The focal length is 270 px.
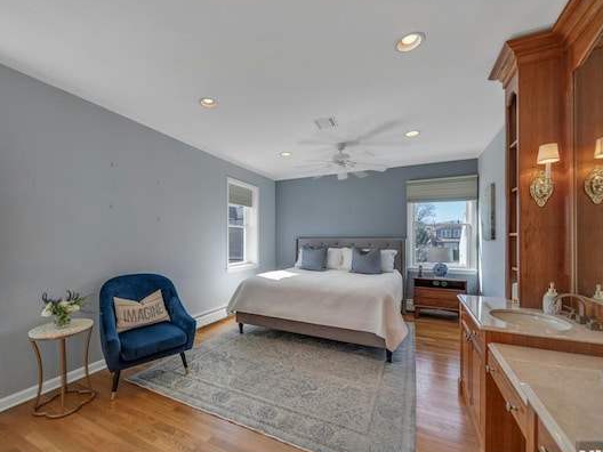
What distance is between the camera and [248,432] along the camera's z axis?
1826 mm

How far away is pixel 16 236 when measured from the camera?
6.53 feet

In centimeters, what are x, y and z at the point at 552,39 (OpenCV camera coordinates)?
(159, -119, 186)

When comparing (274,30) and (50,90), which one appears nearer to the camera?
(274,30)

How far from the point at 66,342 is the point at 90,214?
3.95ft

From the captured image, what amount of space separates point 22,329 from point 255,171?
4087 millimetres

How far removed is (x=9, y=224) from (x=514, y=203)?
4022mm

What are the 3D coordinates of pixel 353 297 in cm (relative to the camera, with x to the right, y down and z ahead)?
(56, 81, 307)

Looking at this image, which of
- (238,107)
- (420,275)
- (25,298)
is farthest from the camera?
(420,275)

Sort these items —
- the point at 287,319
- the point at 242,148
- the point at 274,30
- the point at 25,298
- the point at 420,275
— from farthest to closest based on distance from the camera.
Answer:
the point at 420,275 > the point at 242,148 > the point at 287,319 > the point at 25,298 > the point at 274,30

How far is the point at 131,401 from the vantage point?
2.09 metres

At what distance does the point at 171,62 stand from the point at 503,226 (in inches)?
160

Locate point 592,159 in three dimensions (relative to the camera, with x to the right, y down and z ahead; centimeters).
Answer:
(169, -39, 172)

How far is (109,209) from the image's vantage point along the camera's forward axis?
2677 millimetres

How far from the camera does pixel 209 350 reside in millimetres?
3044

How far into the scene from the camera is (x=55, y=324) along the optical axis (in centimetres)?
199

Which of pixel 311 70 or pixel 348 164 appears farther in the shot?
pixel 348 164

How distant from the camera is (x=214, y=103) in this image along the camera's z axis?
266 cm

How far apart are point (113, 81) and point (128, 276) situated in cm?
185

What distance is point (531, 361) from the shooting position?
125cm

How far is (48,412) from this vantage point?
190cm

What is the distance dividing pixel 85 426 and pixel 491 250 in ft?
15.6
